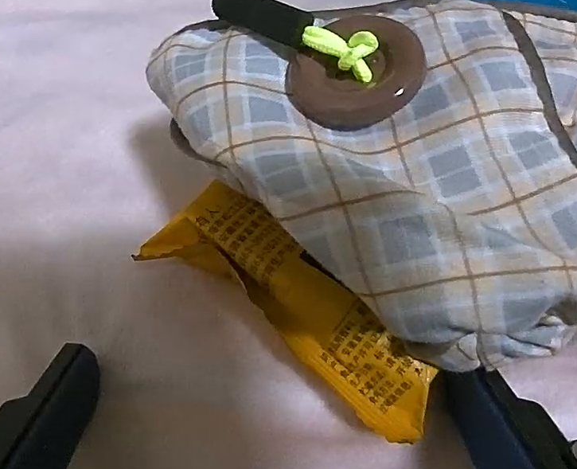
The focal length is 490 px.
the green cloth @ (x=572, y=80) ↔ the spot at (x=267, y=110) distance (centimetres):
not in view
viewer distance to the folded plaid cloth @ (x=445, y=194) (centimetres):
8
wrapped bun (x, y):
not visible
